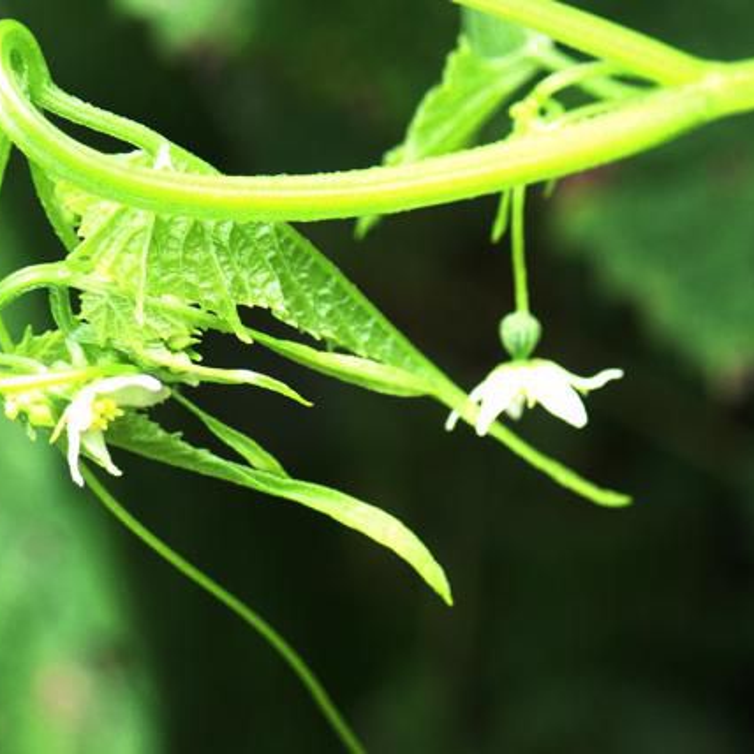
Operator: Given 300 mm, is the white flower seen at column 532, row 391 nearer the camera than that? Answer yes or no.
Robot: Yes
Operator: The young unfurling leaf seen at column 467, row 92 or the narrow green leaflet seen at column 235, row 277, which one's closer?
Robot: The narrow green leaflet
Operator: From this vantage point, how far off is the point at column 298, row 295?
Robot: 138 mm
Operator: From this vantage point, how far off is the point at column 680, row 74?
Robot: 135 mm
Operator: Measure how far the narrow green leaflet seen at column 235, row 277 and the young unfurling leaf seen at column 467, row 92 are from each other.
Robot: 38 mm
